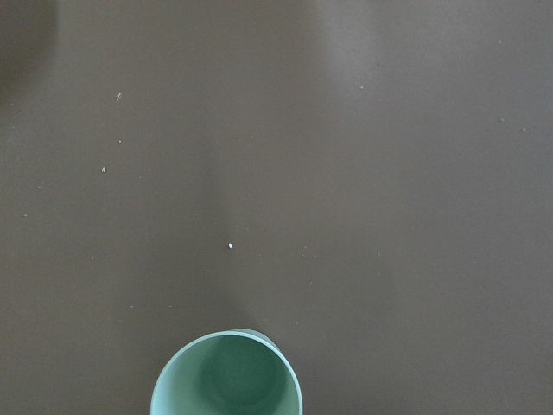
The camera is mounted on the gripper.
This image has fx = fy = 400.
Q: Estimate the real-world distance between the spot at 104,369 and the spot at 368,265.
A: 0.205 metres
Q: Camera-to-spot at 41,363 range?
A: 0.291 metres
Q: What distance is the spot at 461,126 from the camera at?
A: 0.309 metres
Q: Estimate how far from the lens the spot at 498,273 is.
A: 0.291 metres
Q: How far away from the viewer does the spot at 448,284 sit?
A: 0.291 metres
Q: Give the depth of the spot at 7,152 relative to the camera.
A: 0.317 metres
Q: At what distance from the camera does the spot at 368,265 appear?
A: 0.295 metres
